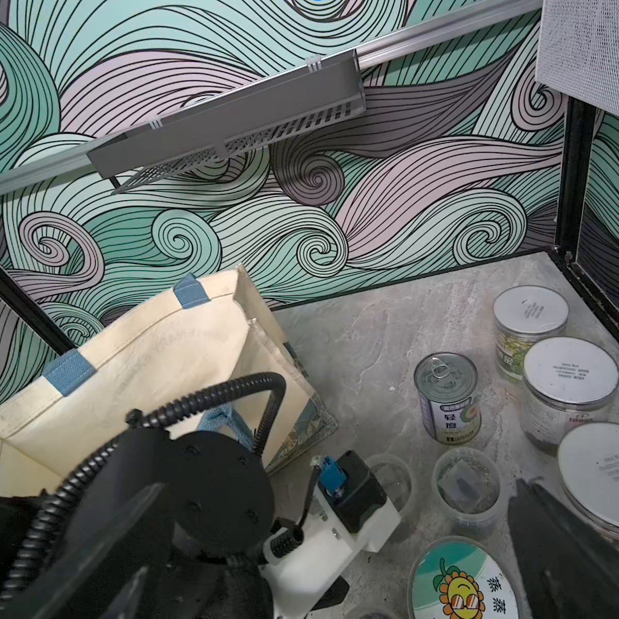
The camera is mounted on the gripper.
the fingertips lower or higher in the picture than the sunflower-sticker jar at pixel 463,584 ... higher
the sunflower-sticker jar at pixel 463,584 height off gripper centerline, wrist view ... down by 22.5 cm
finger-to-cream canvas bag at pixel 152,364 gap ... 42.7 cm
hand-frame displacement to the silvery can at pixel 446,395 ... right by 12.7 cm; down by 18.0 cm; forward by 25.8 cm
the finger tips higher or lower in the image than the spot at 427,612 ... higher
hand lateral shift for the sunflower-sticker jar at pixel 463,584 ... right by 10.2 cm
